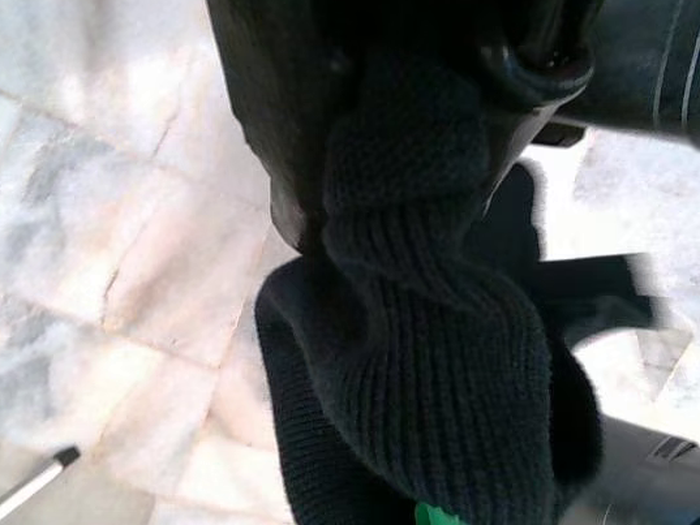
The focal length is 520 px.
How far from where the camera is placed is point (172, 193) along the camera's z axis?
75.5cm

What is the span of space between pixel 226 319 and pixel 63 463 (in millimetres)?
363

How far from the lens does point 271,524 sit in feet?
2.99

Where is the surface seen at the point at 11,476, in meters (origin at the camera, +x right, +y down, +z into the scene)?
(-0.573, 0.361, 0.851)

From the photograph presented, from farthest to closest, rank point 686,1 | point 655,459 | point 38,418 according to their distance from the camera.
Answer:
point 38,418 > point 655,459 > point 686,1

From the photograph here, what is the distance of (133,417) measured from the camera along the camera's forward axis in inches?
32.93

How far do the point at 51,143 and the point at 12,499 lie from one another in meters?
0.54

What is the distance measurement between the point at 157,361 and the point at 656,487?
0.72m

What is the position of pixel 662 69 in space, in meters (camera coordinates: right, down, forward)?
(0.135, -0.083, 0.227)

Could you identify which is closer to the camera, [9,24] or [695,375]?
[9,24]

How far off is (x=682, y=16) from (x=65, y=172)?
751mm

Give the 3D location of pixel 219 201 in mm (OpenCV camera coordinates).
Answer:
(-193, -90, 770)

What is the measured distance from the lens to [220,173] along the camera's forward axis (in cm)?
76.0

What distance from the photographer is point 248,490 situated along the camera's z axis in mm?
886

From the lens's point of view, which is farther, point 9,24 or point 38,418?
point 38,418

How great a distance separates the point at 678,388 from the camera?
87.0 centimetres

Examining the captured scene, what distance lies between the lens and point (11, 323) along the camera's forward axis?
30.98 inches

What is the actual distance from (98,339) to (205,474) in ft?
0.96

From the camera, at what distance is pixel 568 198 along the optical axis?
2.575 feet

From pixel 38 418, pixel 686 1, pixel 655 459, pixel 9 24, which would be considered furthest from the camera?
pixel 38 418

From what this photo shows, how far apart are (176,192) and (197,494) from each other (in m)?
0.52

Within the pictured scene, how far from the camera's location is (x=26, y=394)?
817 mm

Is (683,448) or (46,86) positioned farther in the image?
(46,86)
